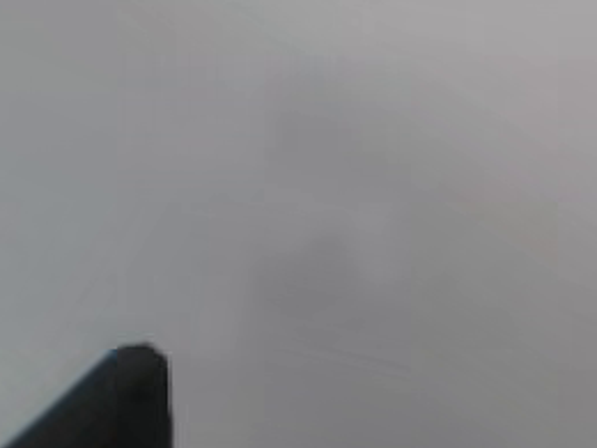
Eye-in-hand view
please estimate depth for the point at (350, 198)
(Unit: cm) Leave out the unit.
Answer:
25.2
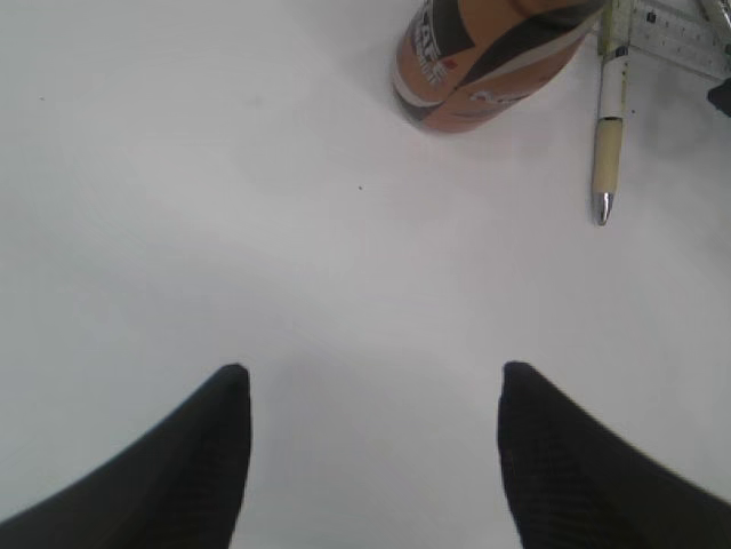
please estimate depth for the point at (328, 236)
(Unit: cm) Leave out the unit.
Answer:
26.3
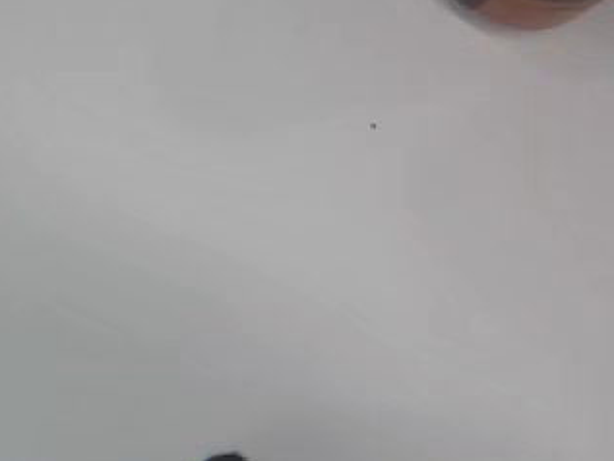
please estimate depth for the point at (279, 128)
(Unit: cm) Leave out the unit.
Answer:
26.1
